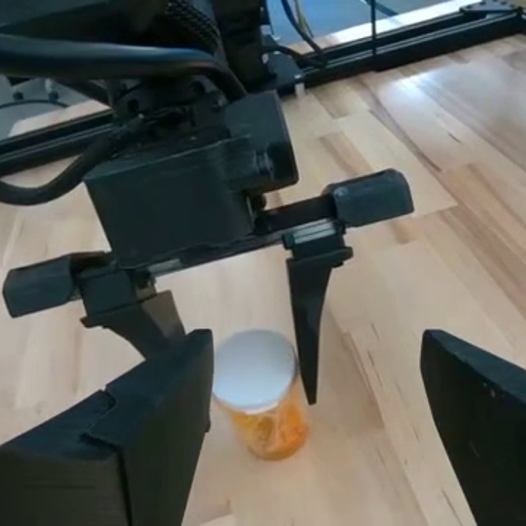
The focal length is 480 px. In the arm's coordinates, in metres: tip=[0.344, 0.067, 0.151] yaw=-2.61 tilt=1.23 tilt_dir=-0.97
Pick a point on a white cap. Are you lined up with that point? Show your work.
White cap: pixel (254, 387)
Going straight down, the gripper lands: below the image
Offset right in the image ≈ -0.043 m
Offset up in the image ≈ 0.060 m
Image right, in the arm's axes = (cos(yaw), sin(yaw)) = (cos(-2.61), sin(-2.61)) = (-0.862, -0.507)
Image up, in the arm's axes = (-sin(yaw), cos(yaw)) = (0.507, -0.862)
Move = offset right × image right + offset up × image up = -0.043 × (-0.862, -0.507) + 0.060 × (0.507, -0.862) = (0.067, -0.030) m
New position = tip + move = (0.344, 0.067) + (0.067, -0.030) = (0.411, 0.037) m
Distance to move = √(0.067² + (-0.030)²) = 0.073 m
Lined up (within 0.02 m)? 0.073 ≥ 0.02, so no
